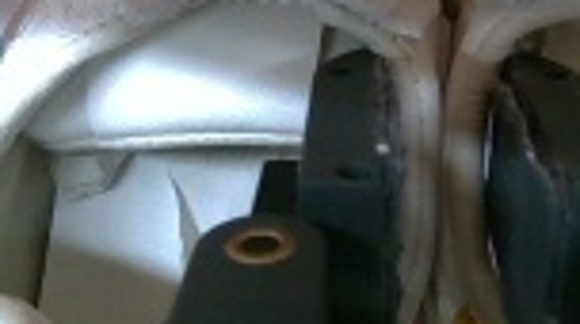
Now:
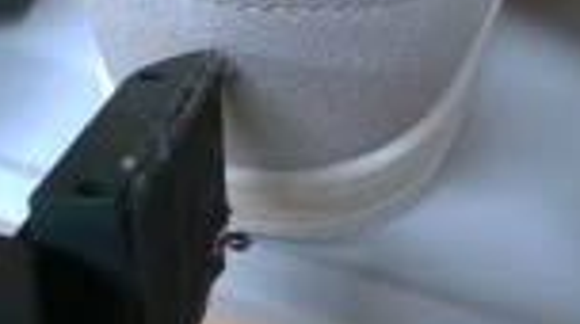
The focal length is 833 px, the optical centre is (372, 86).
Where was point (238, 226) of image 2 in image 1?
hidden
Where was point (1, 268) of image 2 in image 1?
on the gripper
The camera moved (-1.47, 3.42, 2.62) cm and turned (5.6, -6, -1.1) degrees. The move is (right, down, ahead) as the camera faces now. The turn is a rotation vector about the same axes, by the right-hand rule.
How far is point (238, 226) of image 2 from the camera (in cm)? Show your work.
Match in image 1: hidden, so can't triangulate
Depth ≈ 13.3 cm
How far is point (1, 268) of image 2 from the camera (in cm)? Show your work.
Match in image 1: it moves with the camera, so can't triangulate
Depth ≈ 6.4 cm
